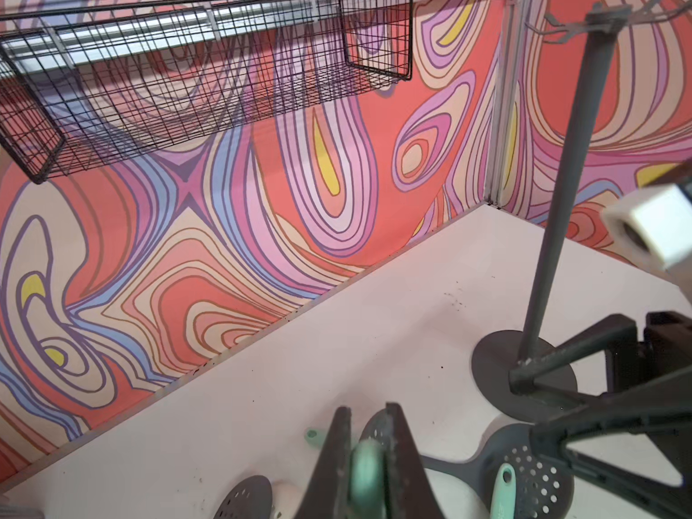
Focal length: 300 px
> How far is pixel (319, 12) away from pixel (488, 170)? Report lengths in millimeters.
My estimate is 574 mm.
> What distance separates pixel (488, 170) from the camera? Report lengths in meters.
Roughly 0.787 m.
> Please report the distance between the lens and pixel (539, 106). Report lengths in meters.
0.641 m from the camera.
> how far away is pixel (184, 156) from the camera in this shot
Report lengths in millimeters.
Around 441 mm.
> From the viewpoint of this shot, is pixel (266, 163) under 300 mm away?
No
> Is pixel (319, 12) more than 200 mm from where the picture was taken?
Yes
